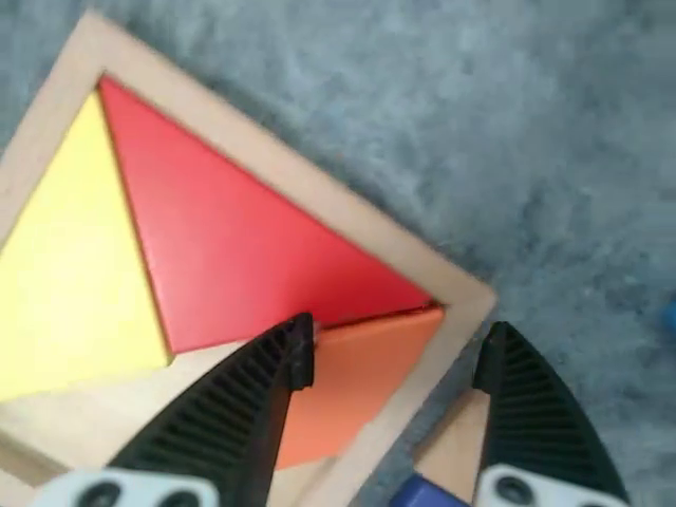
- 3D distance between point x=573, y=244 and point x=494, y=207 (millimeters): 25
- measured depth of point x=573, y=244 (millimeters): 132
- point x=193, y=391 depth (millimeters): 93
